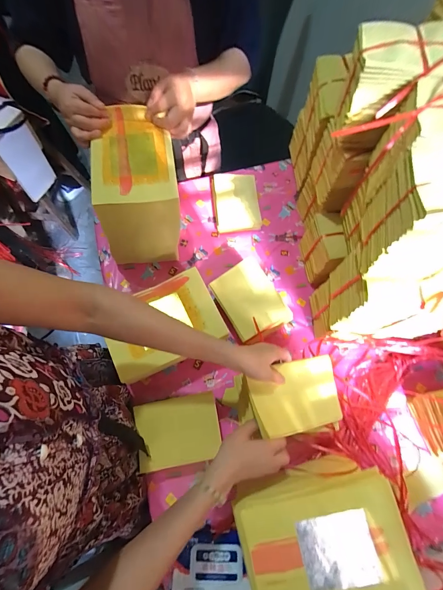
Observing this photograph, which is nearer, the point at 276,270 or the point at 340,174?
the point at 340,174

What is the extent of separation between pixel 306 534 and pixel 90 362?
0.436m

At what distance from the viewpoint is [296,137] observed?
799mm

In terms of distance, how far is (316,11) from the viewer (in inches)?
48.83

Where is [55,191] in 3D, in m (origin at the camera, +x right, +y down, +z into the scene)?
(-0.970, -0.589, 1.585)

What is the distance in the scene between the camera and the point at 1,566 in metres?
0.155

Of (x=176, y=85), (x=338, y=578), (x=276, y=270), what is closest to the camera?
(x=338, y=578)

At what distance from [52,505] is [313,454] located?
53.2cm

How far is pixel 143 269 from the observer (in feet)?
2.332

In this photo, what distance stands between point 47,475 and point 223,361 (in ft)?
0.873

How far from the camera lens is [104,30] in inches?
23.48

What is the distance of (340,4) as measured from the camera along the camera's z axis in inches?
48.96

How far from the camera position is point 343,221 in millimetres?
636

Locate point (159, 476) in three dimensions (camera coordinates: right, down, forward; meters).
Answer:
(-0.132, 0.382, 0.540)

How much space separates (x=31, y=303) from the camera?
0.257 m

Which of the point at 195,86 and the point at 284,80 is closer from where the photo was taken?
the point at 195,86

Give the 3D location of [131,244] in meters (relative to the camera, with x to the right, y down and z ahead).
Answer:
(-0.219, -0.115, 0.653)

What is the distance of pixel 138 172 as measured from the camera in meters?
0.544

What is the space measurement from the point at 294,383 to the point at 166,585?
0.452 m

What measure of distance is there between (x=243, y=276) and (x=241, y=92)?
115.2 centimetres

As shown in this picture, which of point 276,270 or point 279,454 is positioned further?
point 276,270

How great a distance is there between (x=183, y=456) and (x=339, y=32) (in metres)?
1.763

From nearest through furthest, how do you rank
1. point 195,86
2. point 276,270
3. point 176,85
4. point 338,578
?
point 338,578
point 176,85
point 195,86
point 276,270
